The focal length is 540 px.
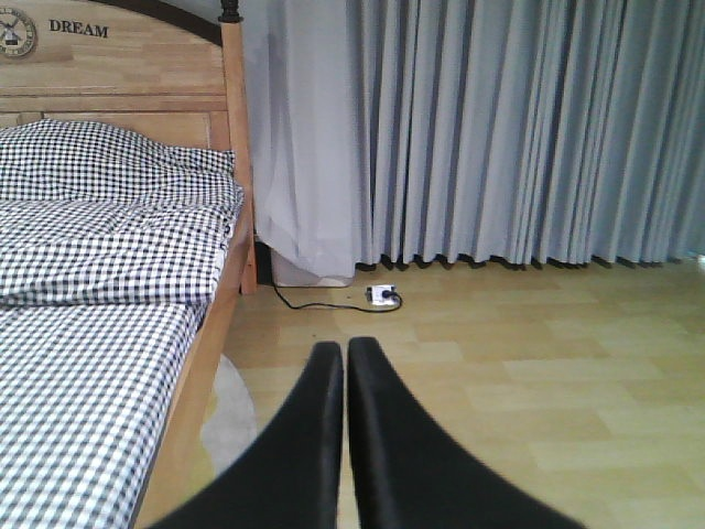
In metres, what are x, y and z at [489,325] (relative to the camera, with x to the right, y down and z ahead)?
(0.545, 0.310, 2.004)

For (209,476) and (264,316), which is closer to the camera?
(209,476)

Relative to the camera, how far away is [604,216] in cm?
242.1

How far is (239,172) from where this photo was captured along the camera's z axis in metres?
2.017

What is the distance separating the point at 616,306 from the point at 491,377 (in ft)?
2.480

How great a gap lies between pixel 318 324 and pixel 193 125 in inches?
33.39

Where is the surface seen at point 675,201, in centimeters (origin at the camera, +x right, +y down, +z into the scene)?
(145.7, -17.4, 239.6)

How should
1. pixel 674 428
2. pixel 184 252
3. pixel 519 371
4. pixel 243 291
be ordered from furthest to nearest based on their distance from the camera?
pixel 243 291
pixel 519 371
pixel 674 428
pixel 184 252

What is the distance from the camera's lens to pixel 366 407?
9.2 centimetres

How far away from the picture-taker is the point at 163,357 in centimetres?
97.2

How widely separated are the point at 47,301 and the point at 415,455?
120.3cm

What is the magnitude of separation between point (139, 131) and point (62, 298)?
980mm

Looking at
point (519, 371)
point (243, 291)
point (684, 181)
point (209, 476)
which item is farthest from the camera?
point (684, 181)

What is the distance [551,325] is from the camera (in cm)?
201.6

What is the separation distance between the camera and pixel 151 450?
83.4cm

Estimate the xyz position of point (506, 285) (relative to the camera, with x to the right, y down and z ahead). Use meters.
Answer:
(0.699, 0.190, 2.311)

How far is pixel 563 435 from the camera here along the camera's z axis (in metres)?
1.479

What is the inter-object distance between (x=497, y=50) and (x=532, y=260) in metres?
0.948

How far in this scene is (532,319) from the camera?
205.9 centimetres

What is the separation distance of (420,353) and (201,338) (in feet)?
2.900

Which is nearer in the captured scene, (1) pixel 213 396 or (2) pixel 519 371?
(1) pixel 213 396

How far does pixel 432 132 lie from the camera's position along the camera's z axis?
2.247 meters

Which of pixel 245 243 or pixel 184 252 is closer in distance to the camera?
pixel 184 252
